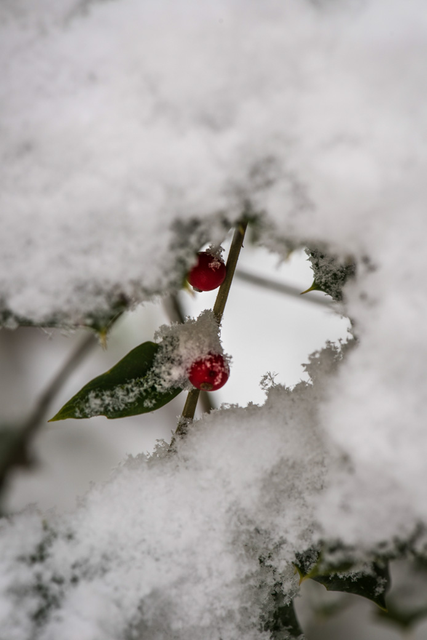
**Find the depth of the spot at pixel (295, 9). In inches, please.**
4.9 in

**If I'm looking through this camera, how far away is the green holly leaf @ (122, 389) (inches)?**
5.7 in

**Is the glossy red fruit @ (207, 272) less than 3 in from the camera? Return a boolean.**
false

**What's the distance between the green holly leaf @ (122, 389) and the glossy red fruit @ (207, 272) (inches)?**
1.2 in

